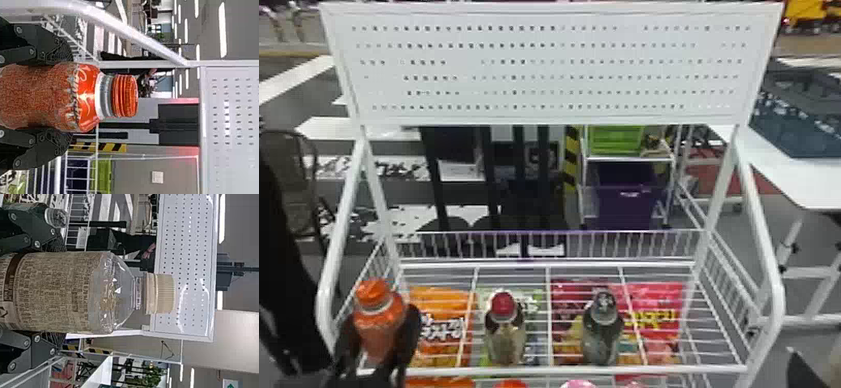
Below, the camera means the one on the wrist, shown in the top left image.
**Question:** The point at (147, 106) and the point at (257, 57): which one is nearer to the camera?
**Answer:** point at (147, 106)

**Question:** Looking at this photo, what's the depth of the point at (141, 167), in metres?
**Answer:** 2.00

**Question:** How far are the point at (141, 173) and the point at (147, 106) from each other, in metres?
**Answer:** 0.77

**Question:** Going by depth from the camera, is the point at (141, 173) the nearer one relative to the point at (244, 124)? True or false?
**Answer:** false

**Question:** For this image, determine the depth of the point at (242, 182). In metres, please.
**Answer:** 0.37

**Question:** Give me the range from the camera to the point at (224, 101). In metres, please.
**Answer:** 0.39

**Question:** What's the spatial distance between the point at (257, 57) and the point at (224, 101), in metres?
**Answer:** 2.90

